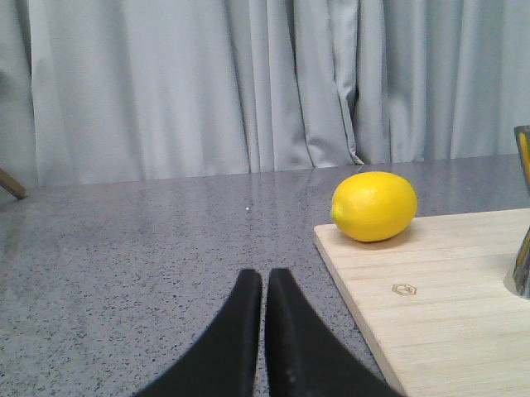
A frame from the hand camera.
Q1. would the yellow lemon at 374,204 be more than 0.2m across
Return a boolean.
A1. False

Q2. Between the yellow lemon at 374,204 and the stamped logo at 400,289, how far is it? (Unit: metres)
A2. 0.077m.

